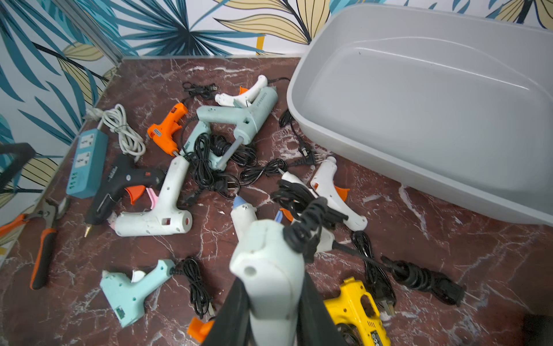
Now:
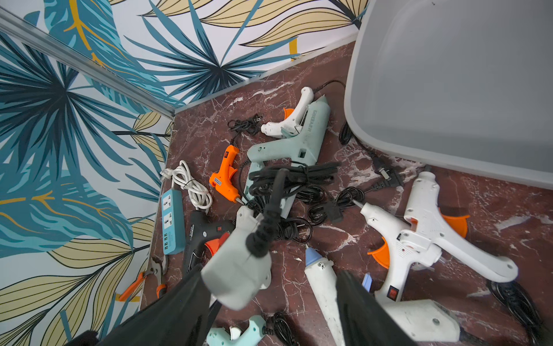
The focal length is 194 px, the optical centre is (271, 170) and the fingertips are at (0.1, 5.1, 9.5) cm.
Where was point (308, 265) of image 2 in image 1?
[234, 207]
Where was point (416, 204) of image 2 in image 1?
[320, 174]
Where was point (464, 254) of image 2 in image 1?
[341, 209]
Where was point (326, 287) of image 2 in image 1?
[245, 222]
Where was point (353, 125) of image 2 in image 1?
[290, 104]
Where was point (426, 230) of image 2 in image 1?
[322, 191]
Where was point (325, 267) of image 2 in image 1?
[248, 208]
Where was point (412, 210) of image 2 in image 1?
[316, 178]
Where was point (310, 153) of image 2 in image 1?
[254, 123]
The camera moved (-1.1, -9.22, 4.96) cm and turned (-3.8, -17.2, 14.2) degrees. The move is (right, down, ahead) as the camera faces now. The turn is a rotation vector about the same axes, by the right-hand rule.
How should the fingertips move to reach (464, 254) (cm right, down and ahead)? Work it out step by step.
In image 1: (341, 209)
Lens distortion: small
Without the rotation = (341, 209) rotated by (3.8, 17.2, -14.2) degrees = (424, 172)
Parallax in y = 172 - 254 = -82 px
Pixels from centre = 172 - 170 = 2 px
Depth = (focal length · move down - pixels from centre · move ahead) / parallax = (194 · (-9.22) - 2 · 4.96) / (-82) = (-1788.68 - 9.92) / (-82) = -1798.6 / (-82) = 21.9 cm
Right of the camera ≈ 21.8 cm
Down from the camera ≈ 8.9 cm
Offset = (right, down, depth) - fingertips = (21.8, 8.9, 21.9) - (0.1, 5.1, 9.5) = (21.7, 3.8, 12.4) cm
Between the fingers? no
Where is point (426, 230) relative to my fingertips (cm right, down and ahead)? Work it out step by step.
In image 1: (322, 191)
Lens distortion: small
Without the rotation = (322, 191) rotated by (3.8, 17.2, -14.2) degrees = (394, 157)
Parallax in y = 157 - 230 = -73 px
Pixels from centre = 157 - 170 = -13 px
Depth = (focal length · move down - pixels from centre · move ahead) / parallax = (194 · (-9.22) - (-13) · 4.96) / (-73) = (-1788.68 - (-64.48)) / (-73) = -1724.2 / (-73) = 23.6 cm
Right of the camera ≈ 18.8 cm
Down from the camera ≈ 6.8 cm
Offset = (right, down, depth) - fingertips = (18.8, 6.8, 23.6) - (0.1, 5.1, 9.5) = (18.7, 1.7, 14.1) cm
Between the fingers? no
